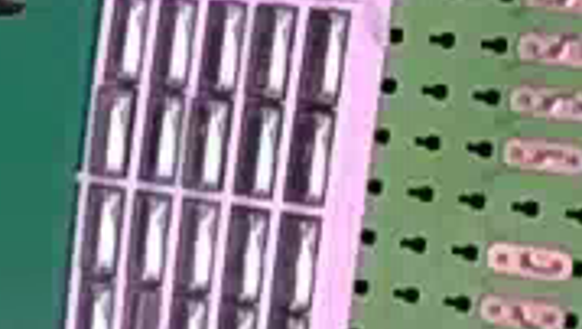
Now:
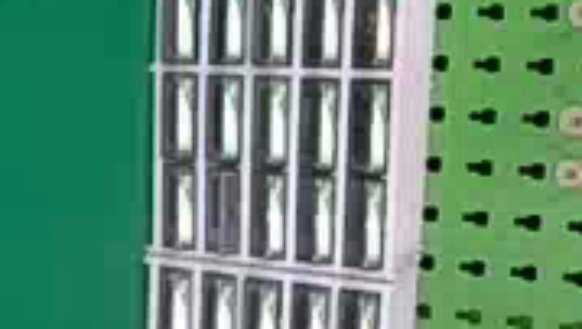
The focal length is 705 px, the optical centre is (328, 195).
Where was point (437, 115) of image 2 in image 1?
[368, 239]
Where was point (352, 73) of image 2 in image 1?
[283, 206]
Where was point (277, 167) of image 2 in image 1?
[200, 294]
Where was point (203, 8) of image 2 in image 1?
[136, 123]
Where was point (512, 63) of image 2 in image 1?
[445, 194]
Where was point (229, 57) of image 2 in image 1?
[159, 175]
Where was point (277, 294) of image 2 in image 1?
out of view
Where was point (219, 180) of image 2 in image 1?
[138, 299]
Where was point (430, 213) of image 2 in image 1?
out of view
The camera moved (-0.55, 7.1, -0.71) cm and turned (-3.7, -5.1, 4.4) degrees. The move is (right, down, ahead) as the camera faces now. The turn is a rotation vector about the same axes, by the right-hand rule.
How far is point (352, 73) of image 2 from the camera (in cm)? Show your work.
In image 1: (283, 206)
Lens distortion: small
With the camera's turn undone = (283, 206) rotated by (3.7, 5.1, -4.4) degrees = (345, 161)
Disparity in y = 161 − 73 = 88 px
Pixels from centre = 161 − 195 = -34 px
Depth = (focal length × move down − pixels from centre × move ahead) ÷ disparity = (705 × 7.1 − (-34) × (-0.71)) ÷ 88 = (5005.5 − 24.14) ÷ 88 = 4981.36 ÷ 88 = 56.6 cm
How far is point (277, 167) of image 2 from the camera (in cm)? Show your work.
In image 1: (200, 294)
Lens distortion: small
With the camera's turn undone = (200, 294) rotated by (3.7, 5.1, -4.4) degrees = (271, 254)
Disparity in y = 254 − 167 = 87 px
Pixels from centre = 254 − 195 = 59 px
Depth = (focal length × move down − pixels from centre × move ahead) ÷ disparity = (705 × 7.1 − 59 × (-0.71)) ÷ 87 = (5005.5 − (-41.89)) ÷ 87 = 5047.39 ÷ 87 = 58.0 cm
